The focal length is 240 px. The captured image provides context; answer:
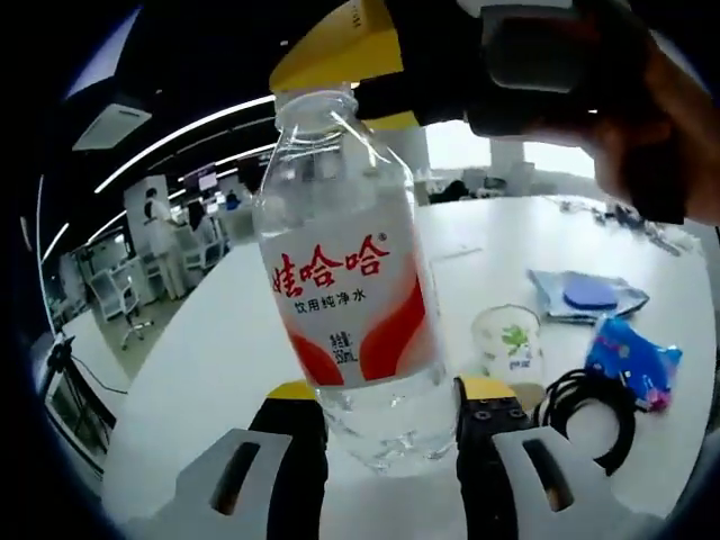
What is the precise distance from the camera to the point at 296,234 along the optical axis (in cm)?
6.1

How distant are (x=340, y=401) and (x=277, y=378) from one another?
20.9 centimetres

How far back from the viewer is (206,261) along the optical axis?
2.351 metres

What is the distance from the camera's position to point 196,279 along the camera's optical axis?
2.486 meters

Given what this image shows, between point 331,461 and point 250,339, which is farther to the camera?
point 250,339

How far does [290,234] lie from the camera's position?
0.062m

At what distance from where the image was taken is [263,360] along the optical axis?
266 millimetres

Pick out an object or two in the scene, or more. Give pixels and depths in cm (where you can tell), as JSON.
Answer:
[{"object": "white table", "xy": [224, 349], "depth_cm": 29.0}, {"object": "water bottle", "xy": [351, 276]}]

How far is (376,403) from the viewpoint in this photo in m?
0.072

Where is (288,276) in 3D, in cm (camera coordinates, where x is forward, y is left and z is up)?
(6.4, 2.7, 0.0)

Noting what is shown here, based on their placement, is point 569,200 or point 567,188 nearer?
point 569,200

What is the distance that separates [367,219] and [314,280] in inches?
0.85

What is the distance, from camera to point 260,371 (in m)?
0.248

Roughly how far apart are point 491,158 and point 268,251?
3.402 meters

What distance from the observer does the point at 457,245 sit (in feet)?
1.799

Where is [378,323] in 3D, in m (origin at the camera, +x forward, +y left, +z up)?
(0.066, 0.001, -0.013)

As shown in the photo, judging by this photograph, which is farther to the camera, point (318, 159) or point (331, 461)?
point (331, 461)

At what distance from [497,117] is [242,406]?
0.311 m
